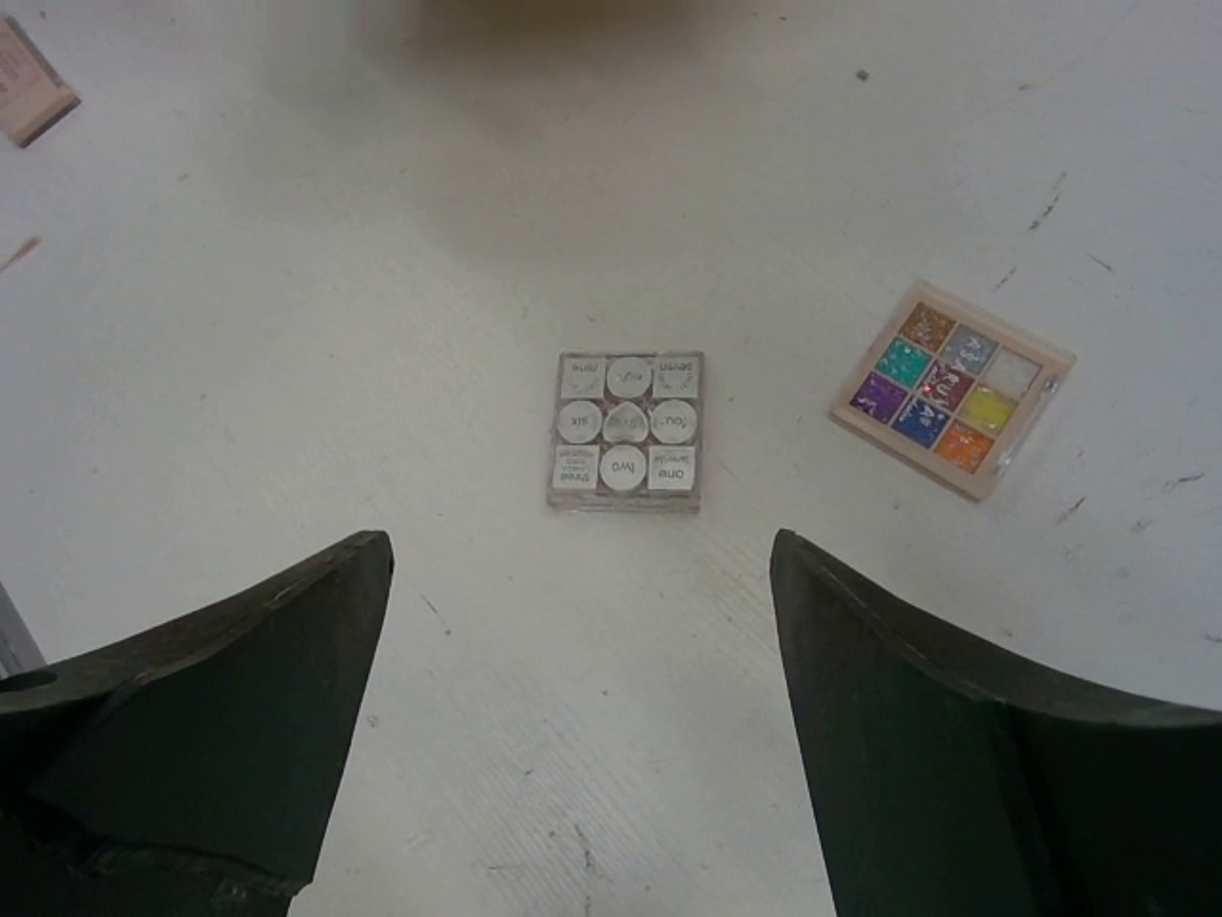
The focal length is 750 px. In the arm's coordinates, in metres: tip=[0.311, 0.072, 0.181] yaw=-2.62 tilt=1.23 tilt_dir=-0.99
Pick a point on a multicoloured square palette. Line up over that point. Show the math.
Multicoloured square palette: pixel (951, 383)
Going straight down, the gripper lands at: (660, 645)
Error right in the image ≈ 0.123 m
Error up in the image ≈ 0.104 m
Image right, in the arm's axes = (cos(yaw), sin(yaw)) = (cos(-2.62), sin(-2.62)) = (-0.867, -0.498)
Image up, in the arm's axes = (-sin(yaw), cos(yaw)) = (0.498, -0.867)
Move = error right * image right + error up * image up = 0.123 * (-0.867, -0.498) + 0.104 * (0.498, -0.867) = (-0.055, -0.151) m
Goal = tip + move = (0.311, 0.072) + (-0.055, -0.151) = (0.256, -0.079) m
Distance to move = sqrt((-0.055)^2 + (-0.151)^2) = 0.161 m
Lined up before the move (within 0.02 m)? 0.161 >= 0.02, so no
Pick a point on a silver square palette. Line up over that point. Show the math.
Silver square palette: pixel (631, 409)
Going straight down, the gripper lands at: (660, 645)
Error right in the image ≈ -0.010 m
Error up in the image ≈ 0.098 m
Image right, in the arm's axes = (cos(yaw), sin(yaw)) = (cos(-2.62), sin(-2.62)) = (-0.867, -0.498)
Image up, in the arm's axes = (-sin(yaw), cos(yaw)) = (0.498, -0.867)
Move = error right * image right + error up * image up = -0.010 * (-0.867, -0.498) + 0.098 * (0.498, -0.867) = (0.057, -0.080) m
Goal = tip + move = (0.311, 0.072) + (0.057, -0.080) = (0.368, -0.008) m
Distance to move = sqrt(0.057^2 + (-0.080)^2) = 0.098 m
Lined up before the move (within 0.02 m)? 0.098 >= 0.02, so no
